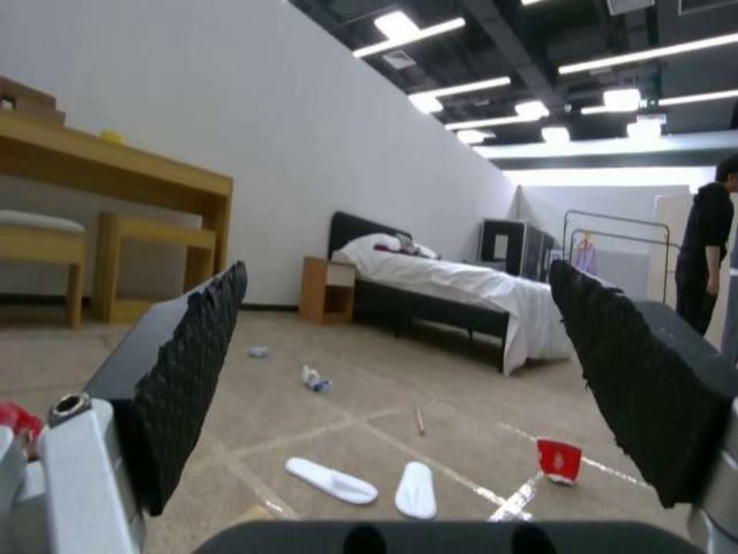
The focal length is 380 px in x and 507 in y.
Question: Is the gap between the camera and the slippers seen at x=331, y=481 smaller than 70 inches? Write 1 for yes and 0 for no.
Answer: 1

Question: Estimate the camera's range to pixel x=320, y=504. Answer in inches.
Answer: 35.2

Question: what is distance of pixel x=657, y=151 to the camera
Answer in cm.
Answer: 725.6

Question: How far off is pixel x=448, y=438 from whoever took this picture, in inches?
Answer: 54.8

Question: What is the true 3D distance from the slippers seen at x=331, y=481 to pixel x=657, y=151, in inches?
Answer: 344.1

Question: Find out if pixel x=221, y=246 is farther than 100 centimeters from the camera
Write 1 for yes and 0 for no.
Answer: 1

